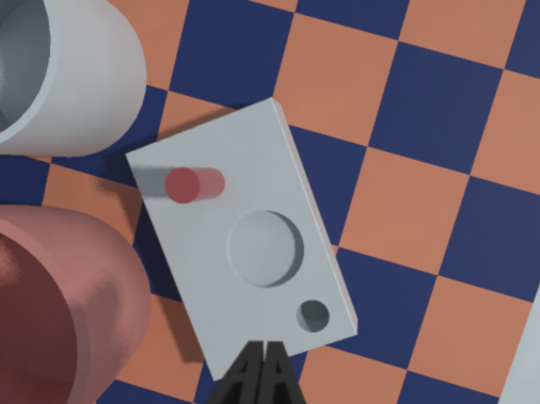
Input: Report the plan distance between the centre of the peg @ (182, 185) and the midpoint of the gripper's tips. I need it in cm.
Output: Approx. 5.7 cm
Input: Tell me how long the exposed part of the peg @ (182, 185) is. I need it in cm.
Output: Approx. 3.8 cm
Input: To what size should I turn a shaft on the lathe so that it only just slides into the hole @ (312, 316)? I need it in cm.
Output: Approx. 1.4 cm
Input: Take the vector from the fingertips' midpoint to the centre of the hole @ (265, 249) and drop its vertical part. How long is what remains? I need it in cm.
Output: Approx. 2.2 cm
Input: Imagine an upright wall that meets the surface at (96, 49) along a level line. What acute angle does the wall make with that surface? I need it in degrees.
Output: Approx. 0°
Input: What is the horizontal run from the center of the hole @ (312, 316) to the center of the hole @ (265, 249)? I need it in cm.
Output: Approx. 3.5 cm
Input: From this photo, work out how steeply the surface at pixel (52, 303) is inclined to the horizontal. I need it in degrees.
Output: Approx. 0°
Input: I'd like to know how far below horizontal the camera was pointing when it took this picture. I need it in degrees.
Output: Approx. 80°
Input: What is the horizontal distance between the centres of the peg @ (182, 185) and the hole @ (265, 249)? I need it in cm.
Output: Approx. 3.6 cm
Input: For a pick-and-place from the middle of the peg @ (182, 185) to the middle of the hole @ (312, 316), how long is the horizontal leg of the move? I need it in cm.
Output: Approx. 7.0 cm
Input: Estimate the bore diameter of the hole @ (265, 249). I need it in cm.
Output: Approx. 3.3 cm
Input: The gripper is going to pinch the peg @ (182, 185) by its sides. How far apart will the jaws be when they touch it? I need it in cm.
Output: Approx. 1.3 cm
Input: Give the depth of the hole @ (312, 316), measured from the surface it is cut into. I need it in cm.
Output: Approx. 2.0 cm
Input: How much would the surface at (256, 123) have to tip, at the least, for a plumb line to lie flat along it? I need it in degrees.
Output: Approx. 90°
